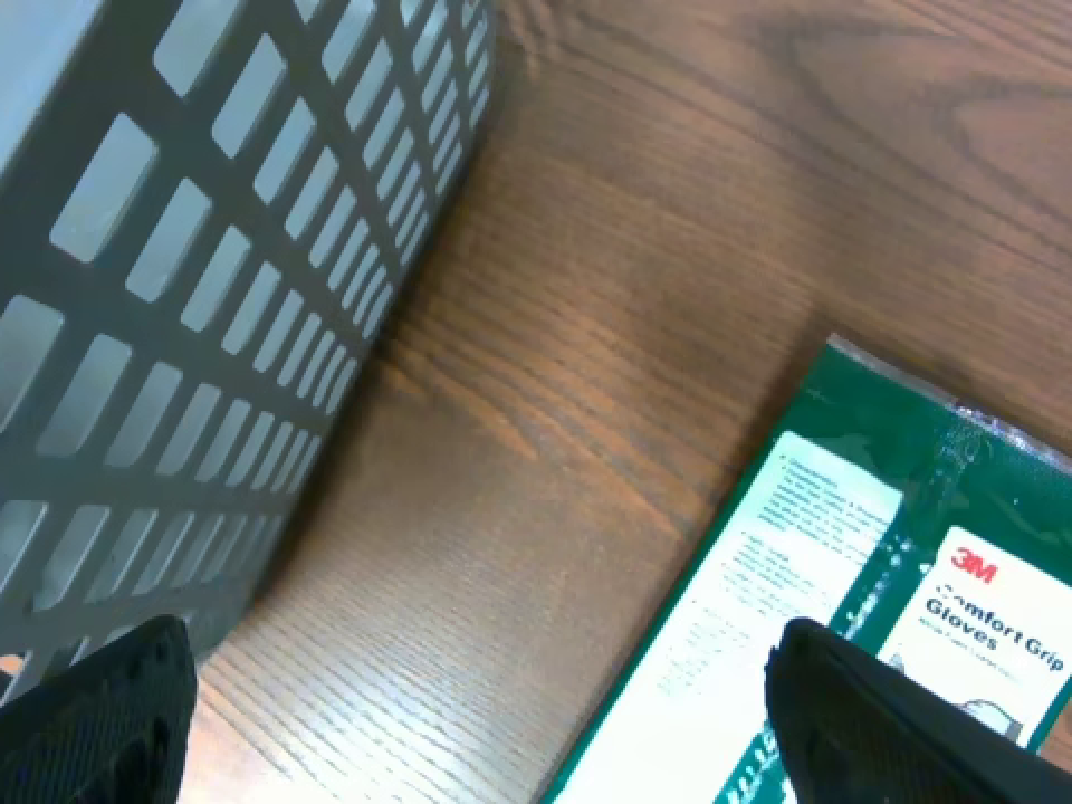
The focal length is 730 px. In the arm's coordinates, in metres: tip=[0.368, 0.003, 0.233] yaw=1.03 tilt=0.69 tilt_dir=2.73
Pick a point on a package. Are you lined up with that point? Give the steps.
Package: at (912, 528)
Going straight down, the gripper lands at: (523, 599)
Offset right in the picture ~ 0.152 m
Offset up in the picture ~ 0.031 m
Picture right, in the arm's axes = (cos(yaw), sin(yaw)) = (cos(1.03), sin(1.03)) = (0.515, 0.857)
Picture up, in the arm's axes = (-sin(yaw), cos(yaw)) = (-0.857, 0.515)
Move = offset right * picture right + offset up * picture up = 0.152 * (0.515, 0.857) + 0.031 * (-0.857, 0.515) = (0.052, 0.146) m
Goal = tip + move = (0.368, 0.003) + (0.052, 0.146) = (0.420, 0.149) m
Distance to move = sqrt(0.052**2 + 0.146**2) = 0.155 m
Lined up (within 0.02 m)? 0.155 >= 0.02, so no
